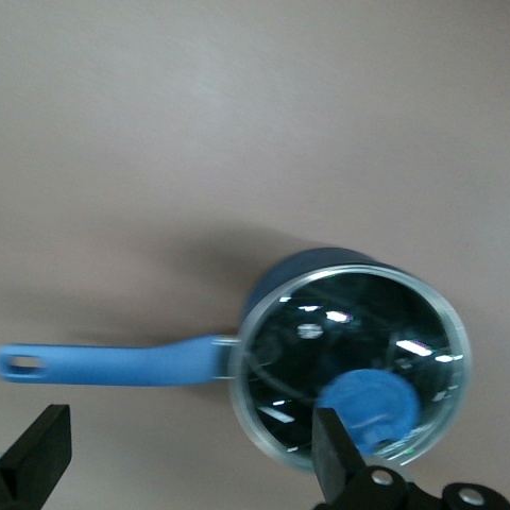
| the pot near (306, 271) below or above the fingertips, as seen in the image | above |
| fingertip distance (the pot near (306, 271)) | 0.16m |
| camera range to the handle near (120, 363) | 0.30m |
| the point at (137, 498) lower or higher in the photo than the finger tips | lower |
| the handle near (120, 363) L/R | left |
